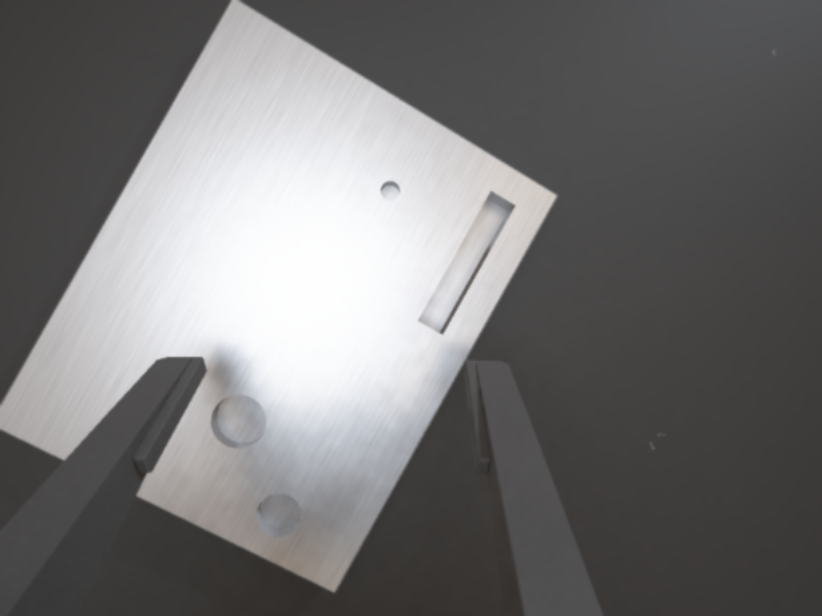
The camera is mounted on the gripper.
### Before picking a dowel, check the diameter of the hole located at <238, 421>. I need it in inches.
0.5

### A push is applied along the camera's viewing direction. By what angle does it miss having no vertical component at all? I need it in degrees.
86

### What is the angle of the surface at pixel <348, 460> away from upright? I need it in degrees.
90

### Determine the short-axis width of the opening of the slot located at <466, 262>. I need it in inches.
0.3

